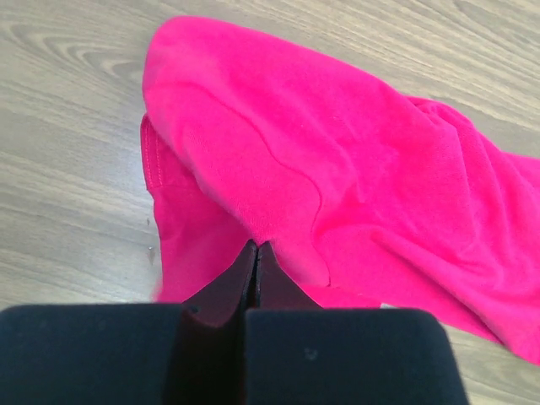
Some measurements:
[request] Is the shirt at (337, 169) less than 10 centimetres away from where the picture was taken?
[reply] no
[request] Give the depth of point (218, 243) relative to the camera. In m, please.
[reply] 0.23 metres
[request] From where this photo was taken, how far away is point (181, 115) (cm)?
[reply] 22 centimetres
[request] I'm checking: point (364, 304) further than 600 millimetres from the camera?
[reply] no
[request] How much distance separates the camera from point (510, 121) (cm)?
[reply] 31 centimetres
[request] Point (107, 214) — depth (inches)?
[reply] 10 inches
